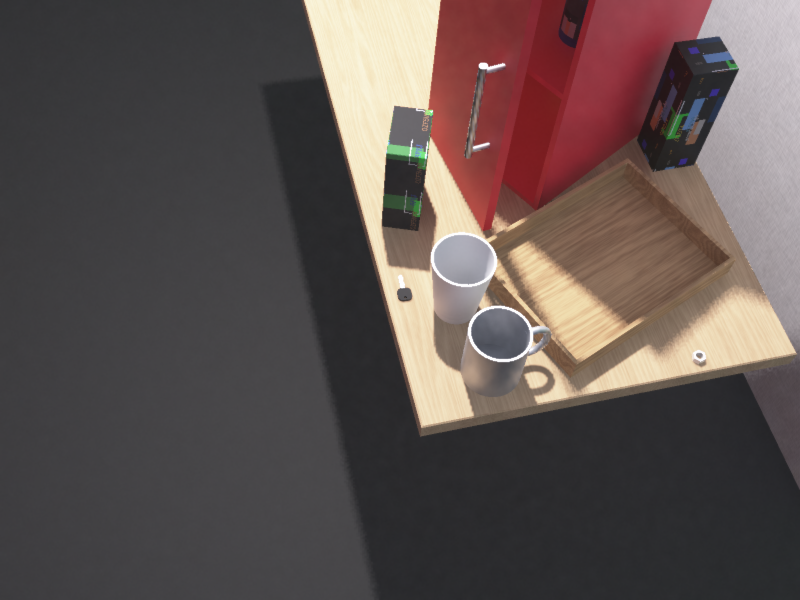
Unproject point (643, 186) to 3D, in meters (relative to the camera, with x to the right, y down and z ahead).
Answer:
(0.374, -0.174, 1.481)

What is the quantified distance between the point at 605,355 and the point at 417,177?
1.176ft

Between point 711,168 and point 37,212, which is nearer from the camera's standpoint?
point 711,168

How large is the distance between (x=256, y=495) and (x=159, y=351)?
40.8 cm

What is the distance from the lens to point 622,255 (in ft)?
4.684

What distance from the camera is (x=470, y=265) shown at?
4.377 ft

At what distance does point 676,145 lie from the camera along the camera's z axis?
58.25 inches

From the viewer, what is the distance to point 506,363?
1.214m

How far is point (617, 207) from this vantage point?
147.7cm

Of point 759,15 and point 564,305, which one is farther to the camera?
point 759,15

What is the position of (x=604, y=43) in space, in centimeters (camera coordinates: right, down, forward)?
(26.1, -32.8, 123.2)

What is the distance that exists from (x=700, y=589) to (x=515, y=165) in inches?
38.38

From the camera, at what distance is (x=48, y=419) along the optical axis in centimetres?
203.0

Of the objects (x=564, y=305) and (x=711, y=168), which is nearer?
(x=564, y=305)

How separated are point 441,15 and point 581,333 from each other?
1.592 feet

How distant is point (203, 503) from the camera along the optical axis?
6.394ft

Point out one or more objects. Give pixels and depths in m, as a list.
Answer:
- tray (603,264): 1.417 m
- cup (463,268): 1.344 m

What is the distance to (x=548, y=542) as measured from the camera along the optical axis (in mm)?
1945
